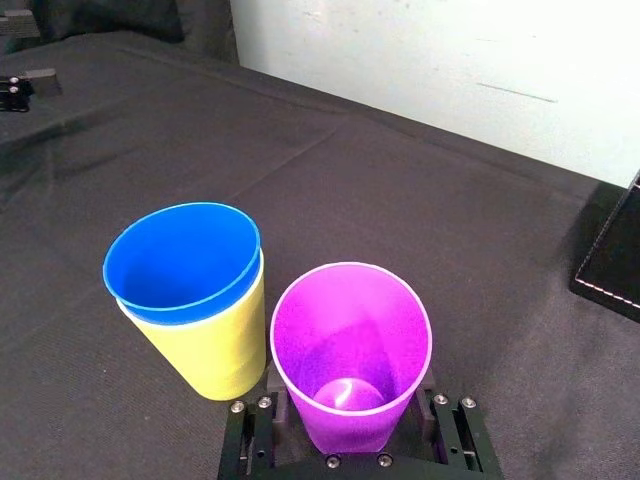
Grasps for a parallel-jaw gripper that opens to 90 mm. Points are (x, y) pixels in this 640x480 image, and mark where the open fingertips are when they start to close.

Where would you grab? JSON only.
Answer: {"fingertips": [[103, 331], [285, 261]]}

